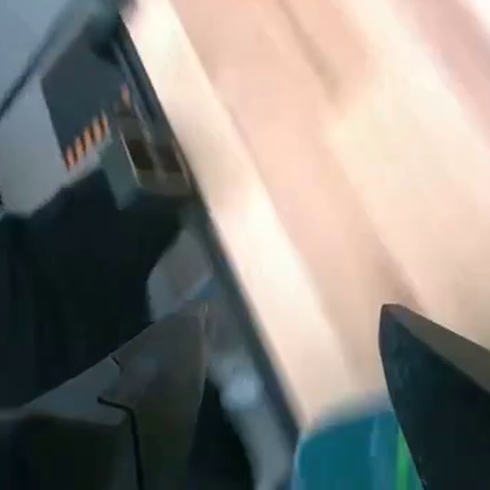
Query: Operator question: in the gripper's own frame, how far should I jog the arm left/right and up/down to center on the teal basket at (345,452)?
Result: 3.3 cm right and 11.5 cm down
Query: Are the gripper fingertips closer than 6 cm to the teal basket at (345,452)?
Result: nope
